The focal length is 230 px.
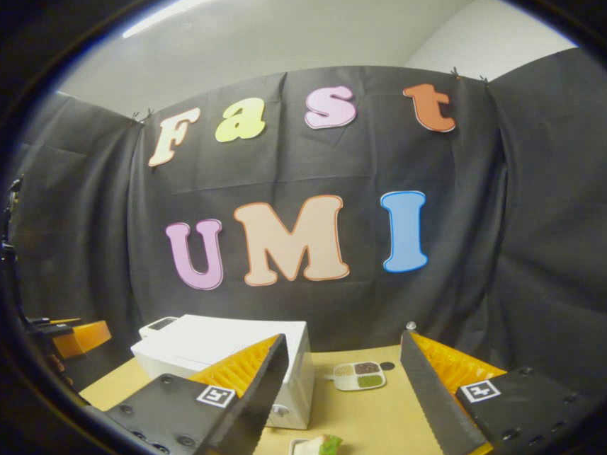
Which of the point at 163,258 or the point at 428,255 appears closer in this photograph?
the point at 428,255

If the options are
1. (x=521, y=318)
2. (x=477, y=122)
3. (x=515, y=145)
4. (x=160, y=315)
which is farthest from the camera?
(x=160, y=315)

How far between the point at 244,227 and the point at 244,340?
403 millimetres

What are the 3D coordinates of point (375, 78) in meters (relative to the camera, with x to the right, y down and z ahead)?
(0.248, -0.685, 0.682)

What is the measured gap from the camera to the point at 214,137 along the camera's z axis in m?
0.753

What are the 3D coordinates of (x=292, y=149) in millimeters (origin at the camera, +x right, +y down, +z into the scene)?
(-43, -297, 722)

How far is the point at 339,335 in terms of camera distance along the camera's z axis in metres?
0.690

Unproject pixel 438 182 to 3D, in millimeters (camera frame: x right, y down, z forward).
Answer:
(444, -180, 647)

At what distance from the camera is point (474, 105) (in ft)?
1.941

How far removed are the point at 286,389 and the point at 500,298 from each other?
78.0 centimetres

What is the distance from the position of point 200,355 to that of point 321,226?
0.531 m

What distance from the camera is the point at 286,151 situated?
725 millimetres

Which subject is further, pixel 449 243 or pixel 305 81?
pixel 305 81

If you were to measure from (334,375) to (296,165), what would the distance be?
768 millimetres

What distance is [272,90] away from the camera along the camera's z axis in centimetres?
74.4

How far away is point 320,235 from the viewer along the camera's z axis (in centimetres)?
69.4

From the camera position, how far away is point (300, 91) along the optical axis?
738 mm

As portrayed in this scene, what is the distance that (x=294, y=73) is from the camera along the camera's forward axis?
2.422 ft

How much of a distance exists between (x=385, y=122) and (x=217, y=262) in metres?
0.799

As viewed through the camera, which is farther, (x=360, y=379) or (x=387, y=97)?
(x=387, y=97)

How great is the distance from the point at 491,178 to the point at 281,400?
3.193 feet

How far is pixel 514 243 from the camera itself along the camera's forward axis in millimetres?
512

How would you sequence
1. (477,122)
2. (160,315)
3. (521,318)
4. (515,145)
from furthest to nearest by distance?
(160,315) → (477,122) → (515,145) → (521,318)
